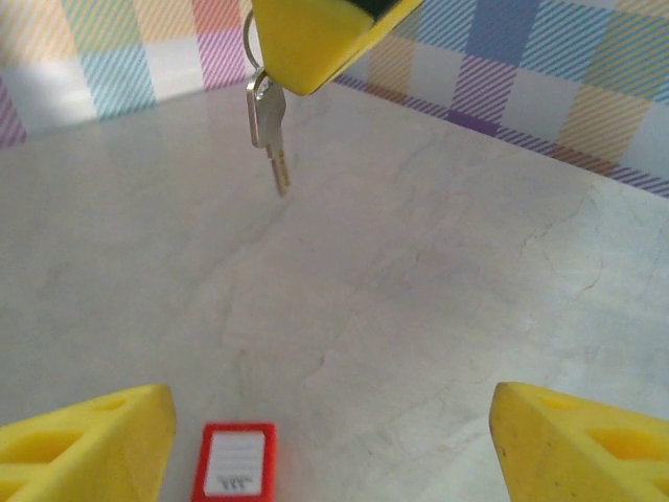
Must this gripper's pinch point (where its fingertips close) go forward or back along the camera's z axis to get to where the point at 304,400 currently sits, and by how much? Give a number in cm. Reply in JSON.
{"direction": "forward", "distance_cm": 16.3}

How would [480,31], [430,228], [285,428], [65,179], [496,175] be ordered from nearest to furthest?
[285,428] → [430,228] → [65,179] → [496,175] → [480,31]

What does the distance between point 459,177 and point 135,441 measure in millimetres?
468

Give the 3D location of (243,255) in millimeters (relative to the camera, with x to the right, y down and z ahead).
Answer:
(-74, 3, 355)

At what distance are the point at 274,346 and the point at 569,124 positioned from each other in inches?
21.64

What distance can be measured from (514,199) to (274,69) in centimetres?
40.1

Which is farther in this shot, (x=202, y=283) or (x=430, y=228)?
(x=430, y=228)

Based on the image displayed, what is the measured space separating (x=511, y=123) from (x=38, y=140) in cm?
65.8

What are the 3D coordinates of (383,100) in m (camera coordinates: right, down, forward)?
(0.088, -0.245, 0.663)

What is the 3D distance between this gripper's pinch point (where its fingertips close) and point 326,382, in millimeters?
180

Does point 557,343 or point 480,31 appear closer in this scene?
point 557,343

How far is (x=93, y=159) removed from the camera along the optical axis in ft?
1.529

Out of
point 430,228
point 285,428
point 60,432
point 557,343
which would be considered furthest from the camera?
point 430,228

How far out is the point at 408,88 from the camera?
28.62 inches

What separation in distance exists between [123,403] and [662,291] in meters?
0.428

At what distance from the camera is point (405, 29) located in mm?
684

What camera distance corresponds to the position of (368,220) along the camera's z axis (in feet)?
1.336

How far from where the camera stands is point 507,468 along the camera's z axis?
0.286 feet

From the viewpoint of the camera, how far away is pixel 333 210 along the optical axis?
1.361 feet

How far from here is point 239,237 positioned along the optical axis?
0.373 metres

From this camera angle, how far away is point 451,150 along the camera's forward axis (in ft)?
1.770

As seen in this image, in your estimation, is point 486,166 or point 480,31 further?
point 480,31

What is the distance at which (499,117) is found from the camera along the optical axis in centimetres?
64.7

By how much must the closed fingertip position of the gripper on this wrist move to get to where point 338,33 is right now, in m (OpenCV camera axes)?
(0.001, -0.088, 0.005)

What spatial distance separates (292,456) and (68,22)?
0.542m

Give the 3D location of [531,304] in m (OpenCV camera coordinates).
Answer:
(0.164, 0.042, 0.331)

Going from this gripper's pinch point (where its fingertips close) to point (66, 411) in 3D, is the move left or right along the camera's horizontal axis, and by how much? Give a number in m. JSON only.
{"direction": "left", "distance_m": 0.050}
